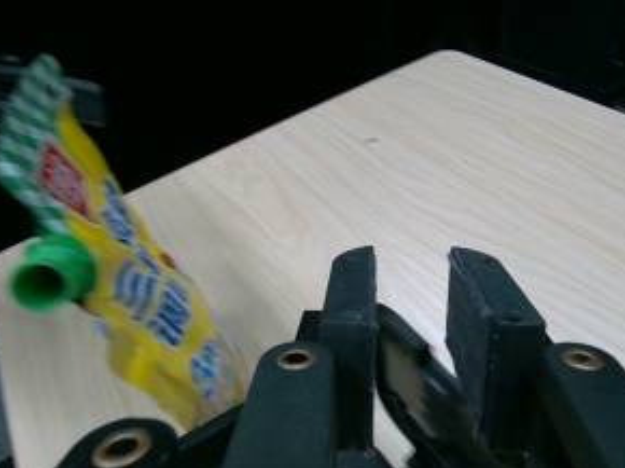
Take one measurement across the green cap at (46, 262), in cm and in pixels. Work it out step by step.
Actual size: about 1.9 cm
Edges: (36, 242), (65, 300)
Size in the image = sqrt((65 - 36)^2 + (300 - 242)^2) = 65 px
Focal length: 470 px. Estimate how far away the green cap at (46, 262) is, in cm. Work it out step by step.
Distance = focal length * actual size / size in the image = 470 * 1.9 / 65 = 13.7 cm
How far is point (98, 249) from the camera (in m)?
0.161
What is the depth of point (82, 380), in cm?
33.0
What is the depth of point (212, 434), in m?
0.067
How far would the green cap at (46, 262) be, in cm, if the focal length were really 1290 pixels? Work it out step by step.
Distance = focal length * actual size / size in the image = 1290 * 1.9 / 65 = 37.7 cm
